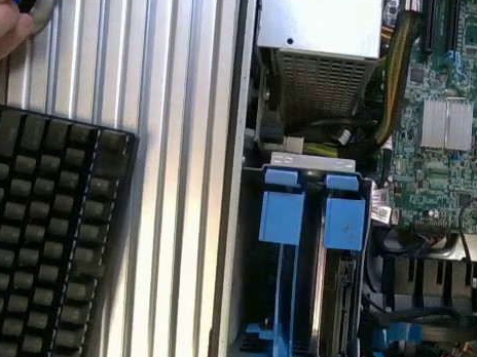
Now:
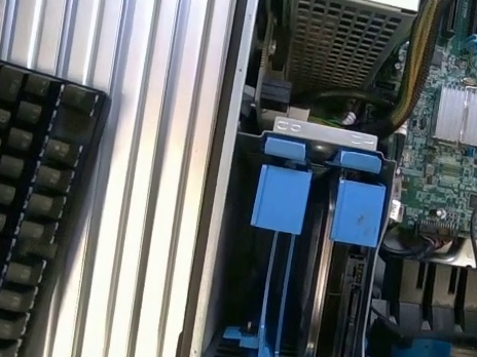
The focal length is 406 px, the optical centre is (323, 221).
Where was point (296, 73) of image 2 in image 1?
[292, 105]
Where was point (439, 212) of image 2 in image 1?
[431, 212]
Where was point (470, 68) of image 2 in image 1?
[450, 80]
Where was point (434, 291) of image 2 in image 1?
[424, 283]
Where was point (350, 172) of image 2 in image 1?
[335, 192]
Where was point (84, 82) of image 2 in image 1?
[116, 126]
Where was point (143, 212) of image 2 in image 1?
[173, 232]
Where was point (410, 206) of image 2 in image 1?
[405, 209]
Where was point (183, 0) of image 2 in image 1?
[193, 46]
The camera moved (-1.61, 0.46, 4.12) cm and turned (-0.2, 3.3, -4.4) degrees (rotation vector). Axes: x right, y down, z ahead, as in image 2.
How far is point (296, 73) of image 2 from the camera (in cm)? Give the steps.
In image 1: (292, 105)
Lens distortion: small
Without the rotation = (292, 105) rotated by (0.2, -3.3, 4.4) degrees = (277, 100)
Parallax in y = 100 - 73 = 27 px
Pixels from centre = 100 - 221 = -121 px
Depth = (focal length · move down - pixels from centre · move ahead) / parallax = (406 · 0.46 - (-121) · 4.12) / 27 = (186.76 - (-498.52)) / 27 = 685.28 / 27 = 25.4 cm
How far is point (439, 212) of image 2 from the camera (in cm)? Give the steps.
In image 1: (431, 212)
Lens distortion: small
Without the rotation = (431, 212) rotated by (0.2, -3.3, 4.4) degrees = (407, 218)
Parallax in x = 407 - 439 = -32 px
Pixels from centre = 407 - 323 = 84 px
Depth = (focal length · move right - pixels from centre · move ahead) / parallax = (406 · (-1.61) - 84 · 4.12) / (-32) = (-653.66 - 346.08) / (-32) = -999.74 / (-32) = 31.2 cm
